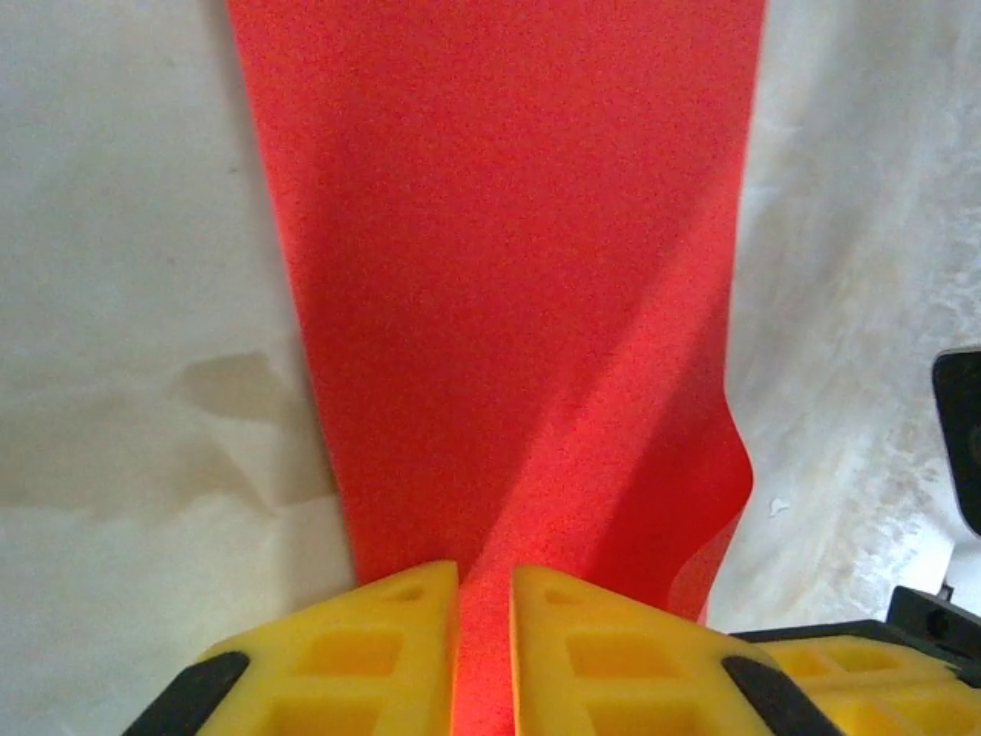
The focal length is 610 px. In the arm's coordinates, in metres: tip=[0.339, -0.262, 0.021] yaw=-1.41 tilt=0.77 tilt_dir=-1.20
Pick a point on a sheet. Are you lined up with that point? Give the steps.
Sheet: pixel (506, 276)
Where the gripper would land if lowered straight down: (471, 583)
Gap right in the picture ≈ 0.006 m
Gap up in the picture ≈ 0.049 m
Picture right, in the arm's axes = (cos(yaw), sin(yaw)) = (cos(-1.41), sin(-1.41)) = (0.160, -0.987)
Picture up, in the arm's axes = (-sin(yaw), cos(yaw)) = (0.987, 0.160)
Move = gap right * picture right + gap up * picture up = 0.006 * (0.160, -0.987) + 0.049 * (0.987, 0.160) = (0.049, 0.002) m
New position = tip + move = (0.339, -0.262) + (0.049, 0.002) = (0.388, -0.260) m
Distance to move = sqrt(0.049^2 + 0.002^2) = 0.049 m
Lined up (within 0.02 m)? 0.049 >= 0.02, so no
